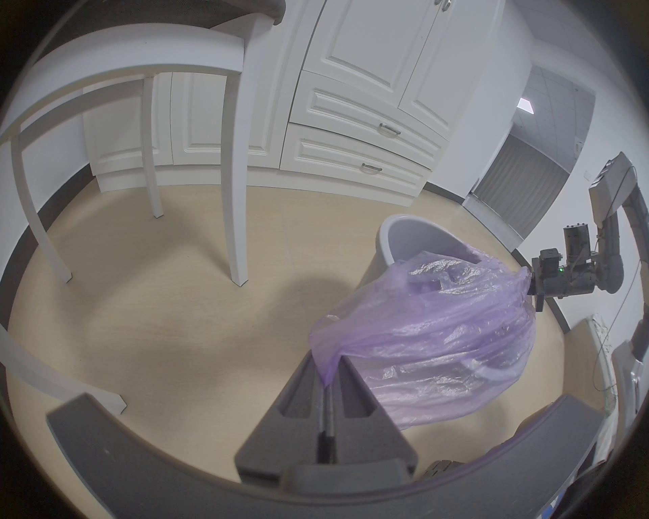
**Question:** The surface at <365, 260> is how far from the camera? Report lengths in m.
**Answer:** 0.519 m

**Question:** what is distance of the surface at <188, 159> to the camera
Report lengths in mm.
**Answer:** 466 mm

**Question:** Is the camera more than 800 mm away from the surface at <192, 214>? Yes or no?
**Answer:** No

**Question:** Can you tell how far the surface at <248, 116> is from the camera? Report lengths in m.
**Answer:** 0.148 m

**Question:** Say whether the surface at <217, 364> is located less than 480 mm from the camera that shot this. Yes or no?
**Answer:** Yes

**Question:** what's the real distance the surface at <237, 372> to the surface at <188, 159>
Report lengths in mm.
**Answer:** 676 mm

